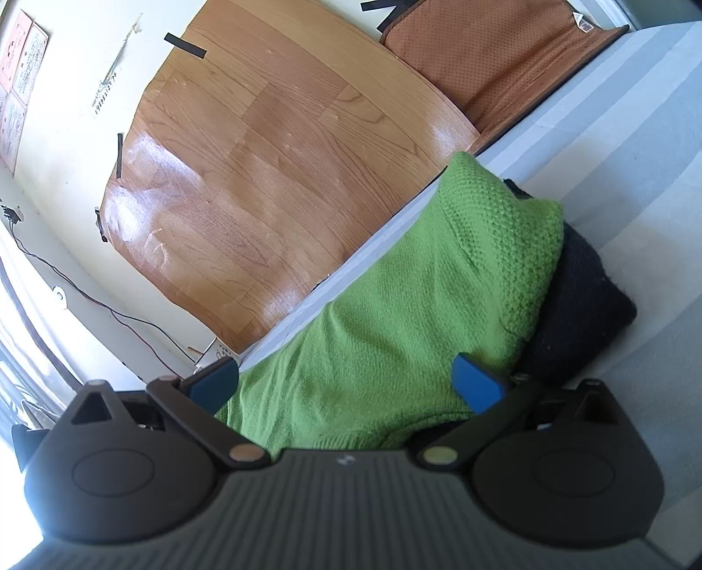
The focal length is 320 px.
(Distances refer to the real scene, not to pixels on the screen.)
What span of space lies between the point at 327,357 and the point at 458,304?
10.7 centimetres

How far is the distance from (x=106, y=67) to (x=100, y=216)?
0.402 metres

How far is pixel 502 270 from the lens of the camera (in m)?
0.128

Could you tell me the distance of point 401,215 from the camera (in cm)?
52.4

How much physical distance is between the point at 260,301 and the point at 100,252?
0.536 m

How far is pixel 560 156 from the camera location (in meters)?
0.206

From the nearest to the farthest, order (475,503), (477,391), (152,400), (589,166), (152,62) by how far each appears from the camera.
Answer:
(475,503) < (152,400) < (477,391) < (589,166) < (152,62)

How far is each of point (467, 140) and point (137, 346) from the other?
98.2 centimetres

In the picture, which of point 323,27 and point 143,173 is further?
point 143,173

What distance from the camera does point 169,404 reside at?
71mm

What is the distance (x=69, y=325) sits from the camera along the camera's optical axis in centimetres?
75.1

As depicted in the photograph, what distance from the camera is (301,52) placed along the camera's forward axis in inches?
18.43

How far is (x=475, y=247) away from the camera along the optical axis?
169 millimetres

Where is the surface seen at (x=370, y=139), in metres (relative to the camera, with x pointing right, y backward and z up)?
(0.047, -0.528, 0.245)

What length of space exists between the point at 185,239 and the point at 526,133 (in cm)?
69.2

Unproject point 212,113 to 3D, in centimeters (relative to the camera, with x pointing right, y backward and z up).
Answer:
(-25.4, -54.2, 32.5)

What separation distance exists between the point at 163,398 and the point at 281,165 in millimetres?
570

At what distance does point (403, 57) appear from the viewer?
440mm

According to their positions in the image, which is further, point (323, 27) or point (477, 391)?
point (323, 27)

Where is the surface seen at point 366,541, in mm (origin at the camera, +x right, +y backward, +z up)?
(3, -36, -38)

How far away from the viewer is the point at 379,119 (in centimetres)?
50.5

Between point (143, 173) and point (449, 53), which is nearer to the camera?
point (449, 53)

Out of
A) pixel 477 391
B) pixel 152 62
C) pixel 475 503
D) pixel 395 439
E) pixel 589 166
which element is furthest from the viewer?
pixel 152 62
